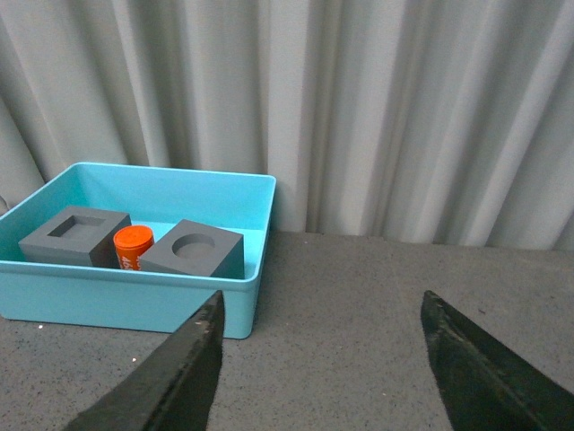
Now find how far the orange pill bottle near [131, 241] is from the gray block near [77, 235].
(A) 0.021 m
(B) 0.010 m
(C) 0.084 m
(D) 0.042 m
C
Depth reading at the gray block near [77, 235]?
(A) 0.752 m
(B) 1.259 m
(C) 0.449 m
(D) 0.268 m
C
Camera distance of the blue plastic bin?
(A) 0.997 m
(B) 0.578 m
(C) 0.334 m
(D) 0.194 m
B
